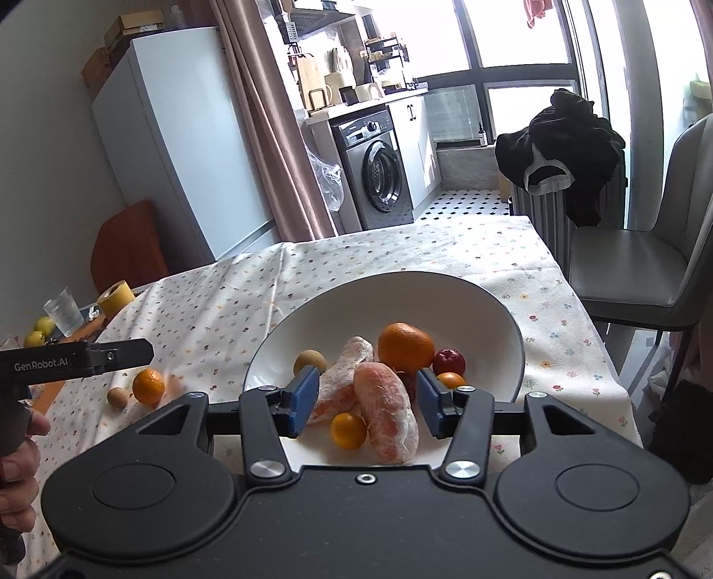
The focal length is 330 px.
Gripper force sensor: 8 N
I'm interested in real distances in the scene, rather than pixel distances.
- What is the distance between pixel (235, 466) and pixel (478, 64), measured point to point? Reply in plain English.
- I get 278.0 centimetres.
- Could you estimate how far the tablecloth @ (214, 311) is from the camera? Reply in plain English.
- Looks like 41.6 centimetres.
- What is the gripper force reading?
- 8 N
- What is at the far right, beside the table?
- A grey chair.
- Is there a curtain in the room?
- Yes, there is.
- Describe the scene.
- A black gripper reaches toward a large white bowl holding an orange, peeled citrus pieces and small round fruits, on a table with a patterned white cloth. A hand holds a black handle at the left. Behind the table are a tall pale cabinet, a curtain, a front-loading washing machine, bright windows and a grey chair.
